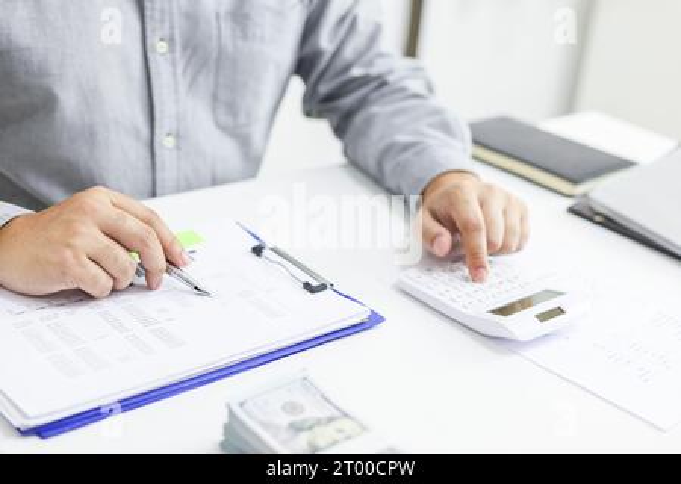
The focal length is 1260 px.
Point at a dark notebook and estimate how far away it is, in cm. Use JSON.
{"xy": [542, 156], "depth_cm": 139.1}
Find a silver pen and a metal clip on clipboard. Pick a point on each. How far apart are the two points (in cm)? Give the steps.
Silver pen: at (179, 279), depth ~ 100.1 cm
Metal clip on clipboard: at (294, 262), depth ~ 105.1 cm
Gap across the image ~ 9.0 cm
Depth gap = 105.1 - 100.1 = 5.0 cm
Straight-line distance = sqrt(gap across the image**2 + depth gap**2) = sqrt(9.0**2 + 5.0**2) = 10.3 cm
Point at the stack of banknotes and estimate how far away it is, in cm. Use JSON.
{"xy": [297, 424], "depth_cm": 83.5}
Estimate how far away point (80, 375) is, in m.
0.876
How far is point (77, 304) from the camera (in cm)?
96.5
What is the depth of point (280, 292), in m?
1.004
